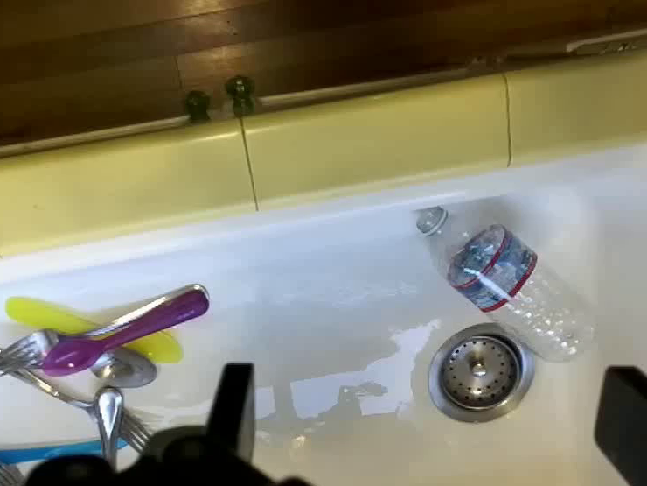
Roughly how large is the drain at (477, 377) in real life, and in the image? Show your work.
Physical span: about 10.2 cm
Opposite edges: (447, 415), (509, 337)
Apparent span = sqrt((509 - 447)^2 + (415 - 337)^2) = 100 px
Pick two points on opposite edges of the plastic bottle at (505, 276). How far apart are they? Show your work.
Physical span: about 6.9 cm
Opposite edges: (480, 308), (529, 248)
Apparent span = sqrt((529 - 480)^2 + (308 - 248)^2) = 77 px
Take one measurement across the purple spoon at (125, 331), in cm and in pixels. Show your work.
Physical span: about 16.2 cm
Opposite edges: (41, 367), (207, 298)
Apparent span = sqrt((207 - 41)^2 + (367 - 298)^2) = 180 px
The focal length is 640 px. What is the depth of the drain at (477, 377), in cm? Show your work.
Depth = focal length * physical span / apparent span = 640 * 10.2 / 100 = 65.3 cm
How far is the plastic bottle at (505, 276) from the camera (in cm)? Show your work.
Depth = focal length * physical span / apparent span = 640 * 6.9 / 77 = 57.4 cm
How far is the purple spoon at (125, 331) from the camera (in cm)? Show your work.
Depth = focal length * physical span / apparent span = 640 * 16.2 / 180 = 57.6 cm
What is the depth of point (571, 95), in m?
0.386
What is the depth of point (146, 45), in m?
1.139
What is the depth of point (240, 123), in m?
0.370
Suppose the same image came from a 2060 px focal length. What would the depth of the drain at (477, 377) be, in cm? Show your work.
Depth = focal length * physical span / apparent span = 2060 * 10.2 / 100 = 210.1 cm
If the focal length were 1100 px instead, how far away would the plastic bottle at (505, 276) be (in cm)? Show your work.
Depth = focal length * physical span / apparent span = 1100 * 6.9 / 77 = 98.6 cm
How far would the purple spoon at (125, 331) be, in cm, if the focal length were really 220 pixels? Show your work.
Depth = focal length * physical span / apparent span = 220 * 16.2 / 180 = 19.8 cm
